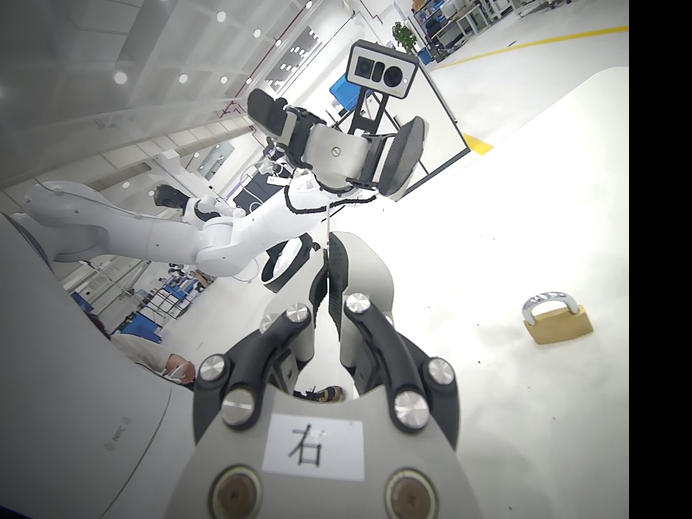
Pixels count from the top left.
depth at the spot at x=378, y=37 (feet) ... 17
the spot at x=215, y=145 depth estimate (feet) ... 19
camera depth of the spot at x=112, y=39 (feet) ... 9
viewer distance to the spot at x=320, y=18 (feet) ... 17
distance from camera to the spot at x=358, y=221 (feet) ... 9
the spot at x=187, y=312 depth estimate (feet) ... 17
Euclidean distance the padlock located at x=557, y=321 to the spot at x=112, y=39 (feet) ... 16
